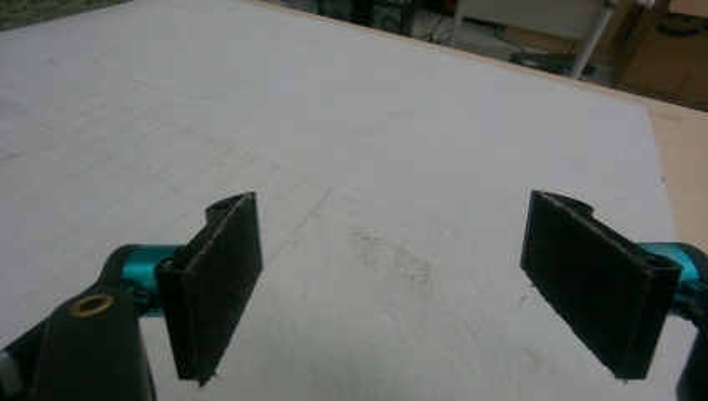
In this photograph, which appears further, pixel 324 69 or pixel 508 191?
pixel 324 69

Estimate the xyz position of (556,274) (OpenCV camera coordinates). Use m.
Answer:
(0.051, 0.019, 0.090)

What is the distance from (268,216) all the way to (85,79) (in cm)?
22.8

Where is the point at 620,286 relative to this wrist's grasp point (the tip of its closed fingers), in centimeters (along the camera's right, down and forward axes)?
(4.2, 1.0, -4.4)

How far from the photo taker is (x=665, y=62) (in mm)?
1765

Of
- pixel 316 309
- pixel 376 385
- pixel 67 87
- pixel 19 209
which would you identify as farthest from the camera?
pixel 67 87

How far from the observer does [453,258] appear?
192 millimetres

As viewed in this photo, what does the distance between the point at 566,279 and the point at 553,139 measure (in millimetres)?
237

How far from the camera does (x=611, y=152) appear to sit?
10.99 inches

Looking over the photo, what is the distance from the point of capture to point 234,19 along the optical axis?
0.429m

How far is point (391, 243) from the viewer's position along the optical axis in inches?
7.71

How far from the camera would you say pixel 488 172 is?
248 mm

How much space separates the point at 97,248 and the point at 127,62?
223 mm

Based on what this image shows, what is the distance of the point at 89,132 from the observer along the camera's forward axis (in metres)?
0.248

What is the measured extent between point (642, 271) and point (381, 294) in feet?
0.392

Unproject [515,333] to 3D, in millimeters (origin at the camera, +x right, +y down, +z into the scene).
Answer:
(73, 60, 163)

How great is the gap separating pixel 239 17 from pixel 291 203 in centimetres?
33.2

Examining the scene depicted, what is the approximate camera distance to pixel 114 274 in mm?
65

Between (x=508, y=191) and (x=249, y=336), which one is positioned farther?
(x=508, y=191)

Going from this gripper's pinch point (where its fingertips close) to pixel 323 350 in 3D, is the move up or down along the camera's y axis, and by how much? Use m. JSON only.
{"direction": "down", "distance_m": 0.056}

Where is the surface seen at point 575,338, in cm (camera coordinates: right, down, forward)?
(10.1, 6.3, 16.4)

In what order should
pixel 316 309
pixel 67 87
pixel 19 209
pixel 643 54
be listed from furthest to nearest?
1. pixel 643 54
2. pixel 67 87
3. pixel 19 209
4. pixel 316 309

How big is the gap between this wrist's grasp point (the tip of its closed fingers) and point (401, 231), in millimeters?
93

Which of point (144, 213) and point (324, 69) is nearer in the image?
point (144, 213)

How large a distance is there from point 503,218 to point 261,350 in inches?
6.02

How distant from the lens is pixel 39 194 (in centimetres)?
20.3

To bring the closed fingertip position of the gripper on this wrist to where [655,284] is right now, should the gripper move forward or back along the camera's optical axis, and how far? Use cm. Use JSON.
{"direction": "back", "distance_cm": 5.0}
